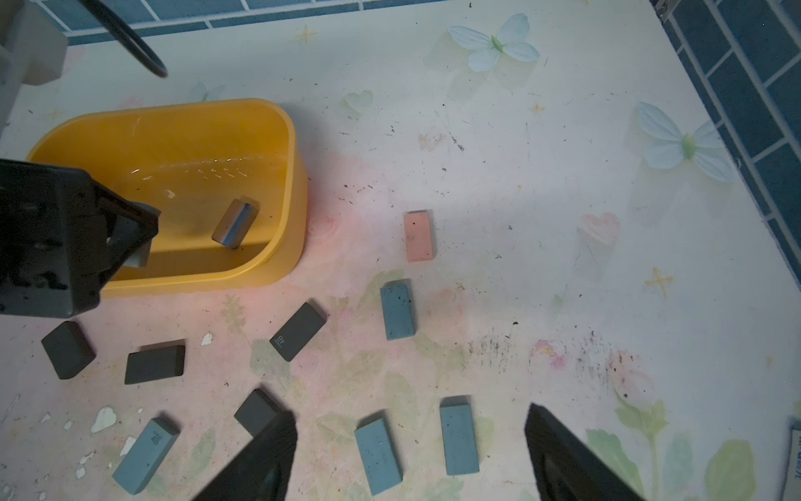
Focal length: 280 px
Figure out the distance from the fingertips to the striped eraser located at [235, 223].
(A) 25.8 cm (B) 49.8 cm
Answer: (A) 25.8 cm
How far do I shift left or right to line up with the yellow storage box located at [288, 173]?
(A) right by 9.9 cm (B) left by 9.9 cm
Answer: (B) left by 9.9 cm
How far must I push the gripper forward so the fingertips line up with the yellow storage box located at [288, 173]?
(A) 18.0 cm (B) 27.6 cm (C) 7.6 cm (D) 11.7 cm
Answer: (A) 18.0 cm
Tell me whether the hand should shift up or down, as the wrist camera sees it, to point at the yellow storage box located at [288, 173].
(A) down (B) up
Answer: (B) up
